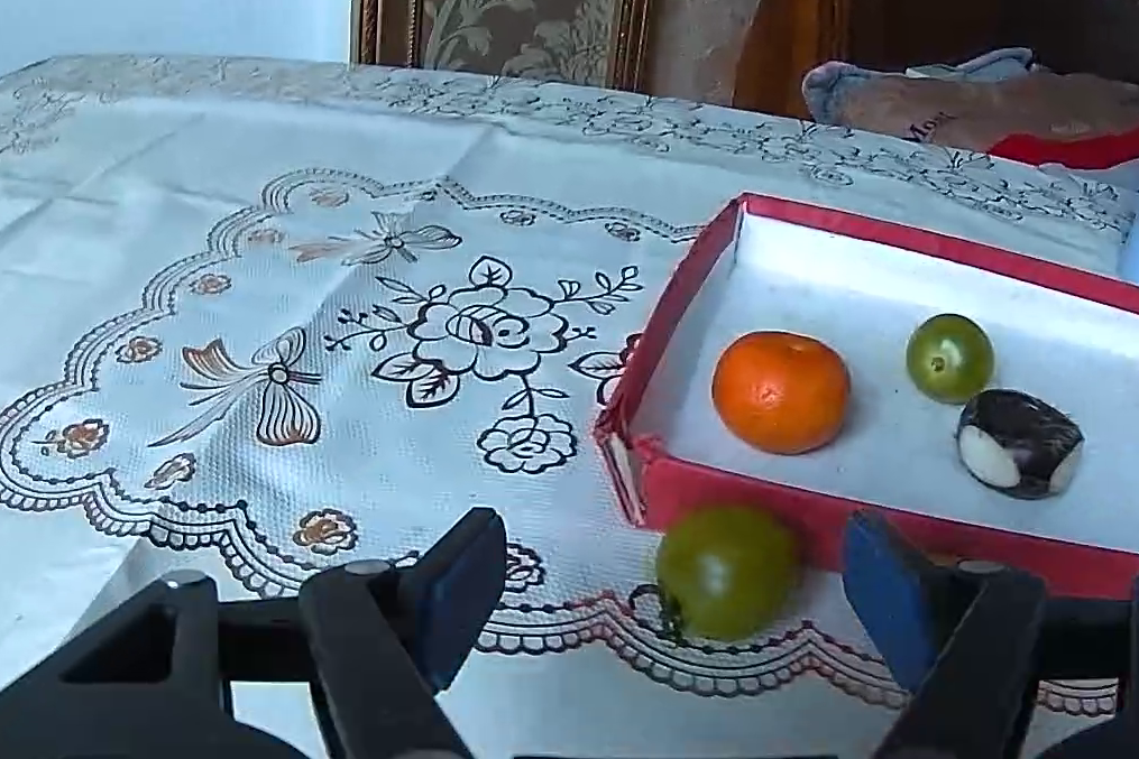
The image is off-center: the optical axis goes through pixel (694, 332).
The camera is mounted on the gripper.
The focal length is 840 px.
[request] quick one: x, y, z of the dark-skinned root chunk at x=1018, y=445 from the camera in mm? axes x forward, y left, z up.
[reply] (251, -110, -39)
